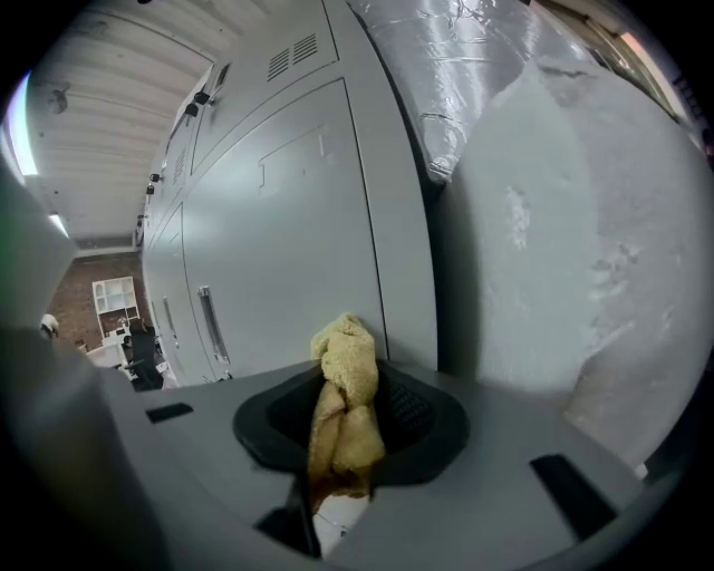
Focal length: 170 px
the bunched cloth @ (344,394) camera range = 0.081 m
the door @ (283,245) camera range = 0.117 m
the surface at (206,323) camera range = 0.184 m
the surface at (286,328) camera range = 0.128 m
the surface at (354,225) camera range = 0.098 m
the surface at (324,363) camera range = 0.092 m
